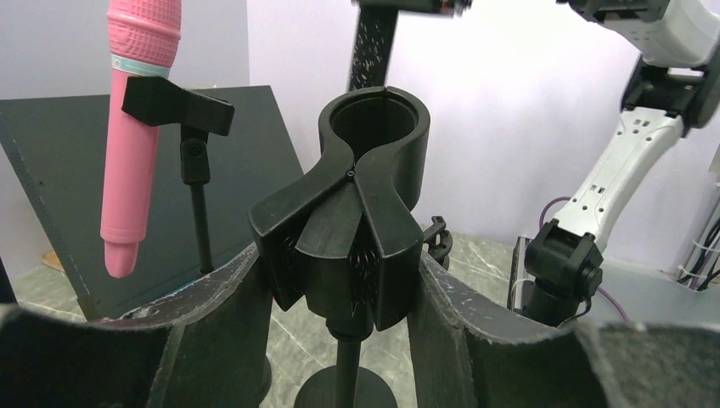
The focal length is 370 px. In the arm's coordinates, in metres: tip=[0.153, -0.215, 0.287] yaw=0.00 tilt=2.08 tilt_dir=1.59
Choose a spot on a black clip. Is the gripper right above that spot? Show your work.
Black clip: pixel (433, 240)
Spot straight below the gripper: (344, 249)
Error right in the picture: about 0.077 m
Error up in the picture: about 0.166 m
Picture right, in the arm's axes = (cos(yaw), sin(yaw)) = (cos(0.00), sin(0.00)) = (1.000, 0.000)
Picture up, in the arm's axes = (-sin(yaw), cos(yaw)) = (0.000, 1.000)
Move = error right * picture right + error up * picture up = 0.077 * (1.000, 0.000) + 0.166 * (0.000, 1.000) = (0.077, 0.166) m
New position = tip + move = (0.153, -0.215) + (0.077, 0.166) = (0.230, -0.049) m
Length of the move = sqrt(0.077^2 + 0.166^2) = 0.183 m
Lined up (within 0.02 m)? 0.183 >= 0.02, so no
